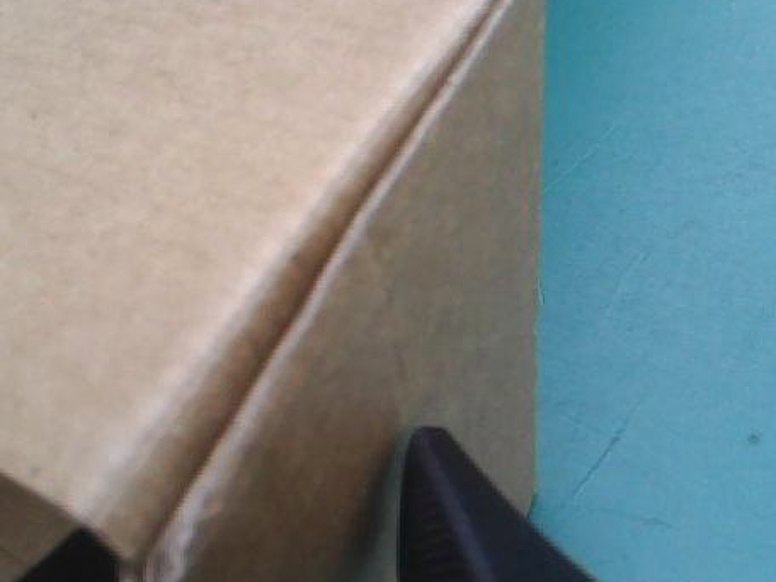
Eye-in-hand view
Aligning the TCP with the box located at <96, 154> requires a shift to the left.
